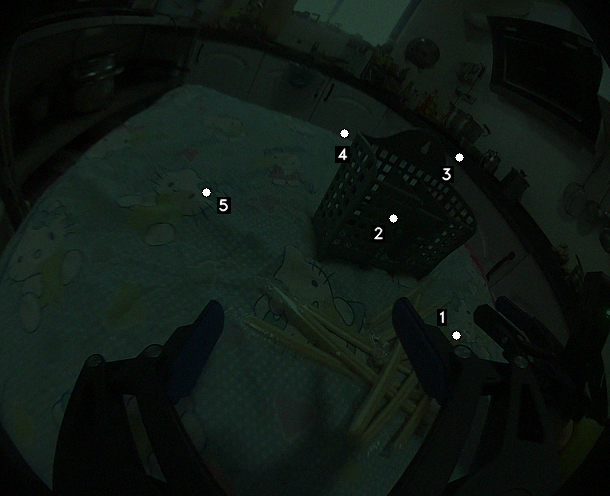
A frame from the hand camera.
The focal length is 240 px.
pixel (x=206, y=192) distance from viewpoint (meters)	0.239
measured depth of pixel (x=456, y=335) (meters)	0.253
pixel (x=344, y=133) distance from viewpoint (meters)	1.356
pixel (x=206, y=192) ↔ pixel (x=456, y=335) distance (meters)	0.363
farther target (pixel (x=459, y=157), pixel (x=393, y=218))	pixel (x=459, y=157)
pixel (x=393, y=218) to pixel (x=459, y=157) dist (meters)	0.724
